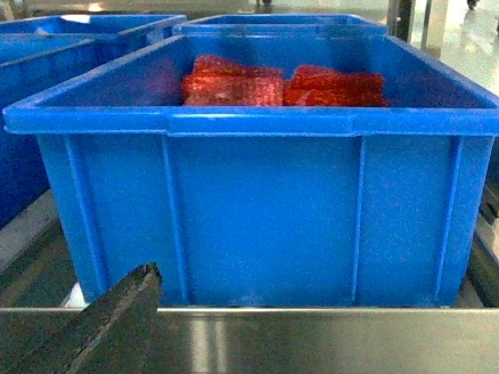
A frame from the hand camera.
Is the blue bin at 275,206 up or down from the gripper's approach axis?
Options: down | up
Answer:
down
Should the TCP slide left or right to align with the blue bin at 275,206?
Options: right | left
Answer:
left
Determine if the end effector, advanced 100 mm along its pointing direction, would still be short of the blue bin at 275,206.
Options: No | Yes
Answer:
Yes
